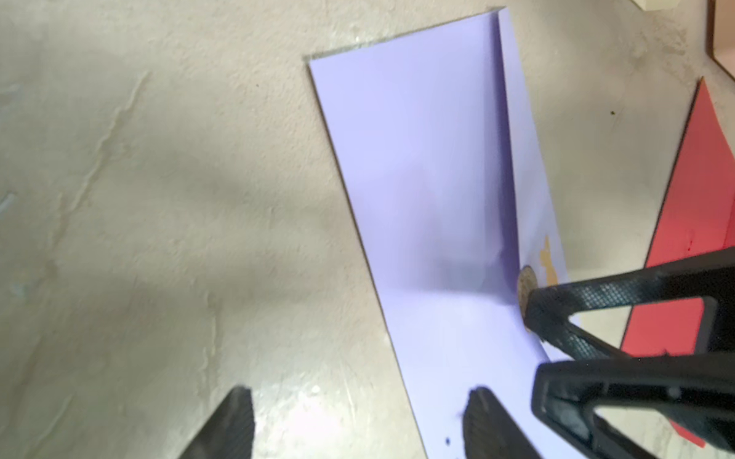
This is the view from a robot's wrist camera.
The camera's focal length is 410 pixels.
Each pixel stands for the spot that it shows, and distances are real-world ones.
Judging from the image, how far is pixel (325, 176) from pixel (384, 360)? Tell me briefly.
I get 6.5 cm.
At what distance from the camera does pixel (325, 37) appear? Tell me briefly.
Approximately 12.8 cm.
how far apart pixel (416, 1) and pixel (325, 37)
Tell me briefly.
Just about 4.4 cm.
